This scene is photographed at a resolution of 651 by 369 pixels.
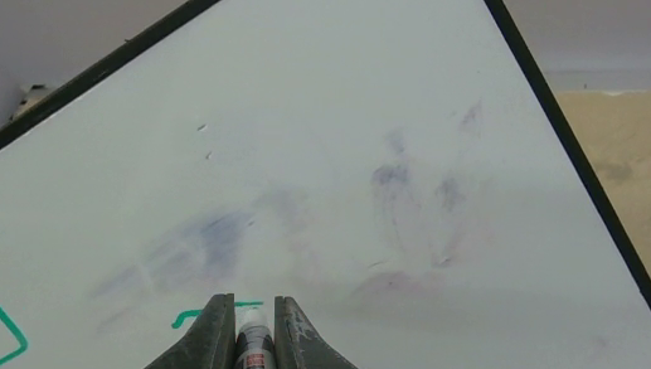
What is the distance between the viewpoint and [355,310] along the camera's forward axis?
0.642 ft

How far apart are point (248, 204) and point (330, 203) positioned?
0.03 meters

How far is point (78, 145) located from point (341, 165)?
89 mm

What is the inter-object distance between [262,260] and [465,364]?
85 millimetres

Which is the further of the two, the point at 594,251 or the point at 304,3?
the point at 594,251

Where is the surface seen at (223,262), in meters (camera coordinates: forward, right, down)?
(0.186, -0.036, 0.027)

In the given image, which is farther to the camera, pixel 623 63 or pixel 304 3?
pixel 623 63

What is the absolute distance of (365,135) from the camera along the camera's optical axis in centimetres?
19.3

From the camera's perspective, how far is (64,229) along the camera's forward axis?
6.91 inches

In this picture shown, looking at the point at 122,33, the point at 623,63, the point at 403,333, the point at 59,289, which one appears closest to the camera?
the point at 59,289

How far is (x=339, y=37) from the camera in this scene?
0.621ft

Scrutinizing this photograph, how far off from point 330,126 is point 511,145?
0.213 ft

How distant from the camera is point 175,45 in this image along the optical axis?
0.594ft

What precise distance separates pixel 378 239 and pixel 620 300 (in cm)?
9.7

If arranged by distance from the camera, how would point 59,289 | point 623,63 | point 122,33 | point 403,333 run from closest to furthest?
point 59,289 → point 403,333 → point 623,63 → point 122,33

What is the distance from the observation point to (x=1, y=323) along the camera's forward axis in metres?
0.17

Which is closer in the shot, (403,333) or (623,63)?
(403,333)

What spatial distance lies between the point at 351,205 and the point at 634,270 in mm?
111

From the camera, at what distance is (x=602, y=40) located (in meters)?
0.42

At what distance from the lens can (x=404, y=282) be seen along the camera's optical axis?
0.651 feet

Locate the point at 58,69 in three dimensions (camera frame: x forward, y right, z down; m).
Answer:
(0.711, -0.362, -0.156)

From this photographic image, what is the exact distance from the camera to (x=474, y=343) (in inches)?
8.07

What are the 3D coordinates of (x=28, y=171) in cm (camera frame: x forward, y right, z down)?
(17.3, -9.9, -0.4)
